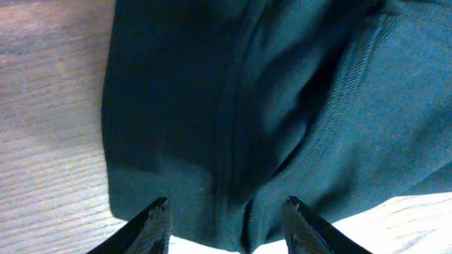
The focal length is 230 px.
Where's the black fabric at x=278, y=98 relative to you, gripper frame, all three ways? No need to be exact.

right by 3 cm, up by 3 cm, forward by 5 cm

